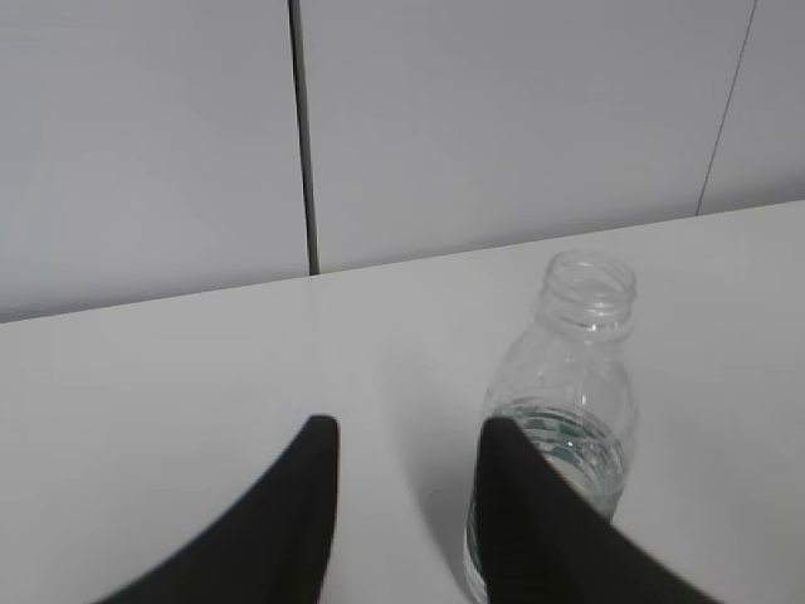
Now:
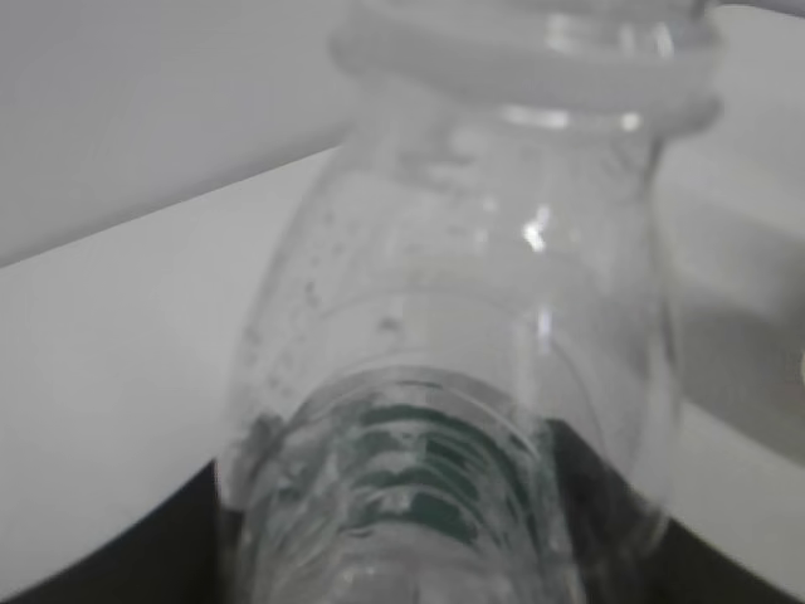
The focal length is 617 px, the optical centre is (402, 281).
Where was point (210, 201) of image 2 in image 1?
[469, 256]
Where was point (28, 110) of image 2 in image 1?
[382, 181]
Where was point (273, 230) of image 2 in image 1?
[509, 285]
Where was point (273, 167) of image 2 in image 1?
[515, 240]
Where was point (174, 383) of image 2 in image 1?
[434, 364]
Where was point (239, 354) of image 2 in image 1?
[476, 358]
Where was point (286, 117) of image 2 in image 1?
[534, 207]
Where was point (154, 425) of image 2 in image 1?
[420, 384]
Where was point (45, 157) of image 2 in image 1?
[382, 210]
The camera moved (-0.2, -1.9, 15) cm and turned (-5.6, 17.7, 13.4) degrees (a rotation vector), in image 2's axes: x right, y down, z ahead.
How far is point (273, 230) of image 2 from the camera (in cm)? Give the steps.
In image 1: (509, 285)
Lens distortion: small
Without the rotation = (509, 285) rotated by (5.6, -17.7, -13.4) degrees = (309, 222)
Disparity in x = 309 - 273 = 36 px
Pixels from centre = 309 - 402 = -93 px
Depth = (focal length × move right - pixels from centre × move ahead) / disparity = (617 × (-0.2) - (-93) × 15) / 36 = (-123.4 - (-1395)) / 36 = 1271.6 / 36 = 35.3 cm
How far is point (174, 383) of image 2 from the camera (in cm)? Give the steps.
In image 1: (434, 364)
Lens distortion: small
Without the rotation = (434, 364) rotated by (5.6, -17.7, -13.4) degrees = (254, 318)
Disparity in x = 254 - 174 = 80 px
Pixels from centre = 254 - 402 = -148 px
Depth = (focal length × move right - pixels from centre × move ahead) / disparity = (617 × (-0.2) - (-148) × 15) / 80 = (-123.4 - (-2220)) / 80 = 2096.6 / 80 = 26.2 cm
